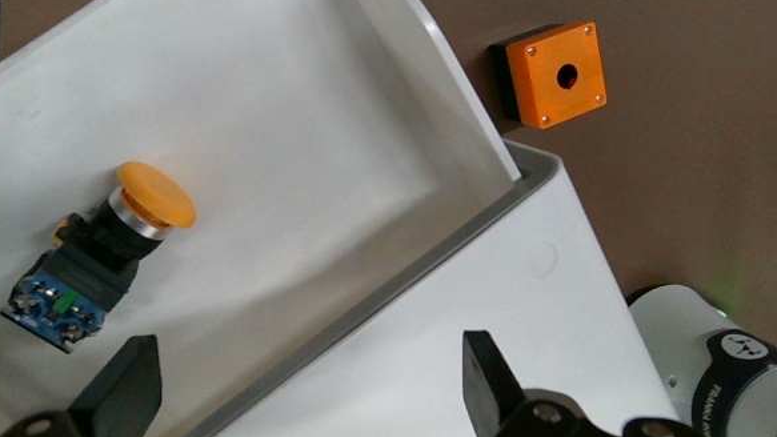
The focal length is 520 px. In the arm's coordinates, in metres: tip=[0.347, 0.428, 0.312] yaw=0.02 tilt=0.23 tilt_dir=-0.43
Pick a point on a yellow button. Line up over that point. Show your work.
Yellow button: at (153, 196)
Going straight down, the gripper lands at: (287, 236)
Gap right in the picture ≈ -0.061 m
Gap up in the picture ≈ 0.030 m
Picture right, in the arm's axes = (cos(yaw), sin(yaw)) = (cos(0.02), sin(0.02)) = (1.000, 0.020)
Picture up, in the arm's axes = (-sin(yaw), cos(yaw)) = (-0.020, 1.000)
Move = gap right * picture right + gap up * picture up = -0.061 * (1.000, 0.020) + 0.030 * (-0.020, 1.000) = (-0.062, 0.029) m
Goal = tip + move = (0.347, 0.428) + (-0.062, 0.029) = (0.285, 0.457) m
Distance to move = sqrt((-0.062)^2 + 0.029^2) = 0.068 m
Lined up to begin with (within 0.02 m)? 0.068 >= 0.02, so no
